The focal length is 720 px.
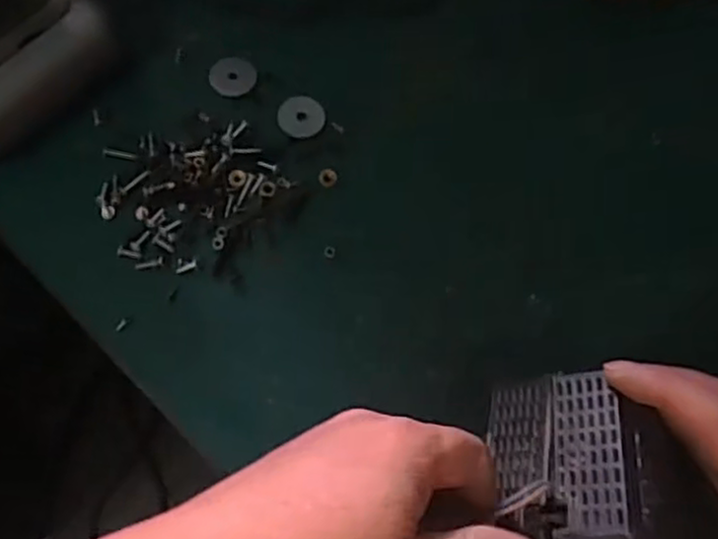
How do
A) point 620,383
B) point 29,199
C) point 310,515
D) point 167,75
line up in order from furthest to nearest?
point 167,75, point 29,199, point 620,383, point 310,515

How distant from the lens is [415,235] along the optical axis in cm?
43.2

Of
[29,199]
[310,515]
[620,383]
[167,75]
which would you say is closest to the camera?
[310,515]

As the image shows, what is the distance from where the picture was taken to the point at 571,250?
447 mm

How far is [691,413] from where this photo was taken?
262 millimetres

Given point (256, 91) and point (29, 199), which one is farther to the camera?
point (256, 91)

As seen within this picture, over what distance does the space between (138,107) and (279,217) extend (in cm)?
11.6

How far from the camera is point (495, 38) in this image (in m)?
0.488

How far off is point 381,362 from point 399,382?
0.051 feet

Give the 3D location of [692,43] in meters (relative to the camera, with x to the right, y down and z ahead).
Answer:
(0.213, -0.144, 0.469)

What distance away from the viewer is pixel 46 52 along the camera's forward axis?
40.7cm

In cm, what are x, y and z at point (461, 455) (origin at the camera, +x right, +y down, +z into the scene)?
(3.5, 6.5, 25.1)

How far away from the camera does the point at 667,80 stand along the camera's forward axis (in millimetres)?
471

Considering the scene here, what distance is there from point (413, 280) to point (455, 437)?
18.2cm

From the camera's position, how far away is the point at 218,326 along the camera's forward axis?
1.353ft

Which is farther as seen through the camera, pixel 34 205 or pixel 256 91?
pixel 256 91

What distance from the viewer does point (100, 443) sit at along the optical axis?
3.736ft

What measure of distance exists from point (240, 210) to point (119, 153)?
8.4 cm

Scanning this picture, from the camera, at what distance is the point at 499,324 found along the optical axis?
0.423 metres

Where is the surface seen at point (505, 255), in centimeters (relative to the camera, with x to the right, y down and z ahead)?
(8.8, -0.9, 43.8)

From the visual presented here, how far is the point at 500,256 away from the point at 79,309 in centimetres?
25.0

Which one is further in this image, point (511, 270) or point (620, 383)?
point (511, 270)

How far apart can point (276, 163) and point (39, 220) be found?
0.143 metres
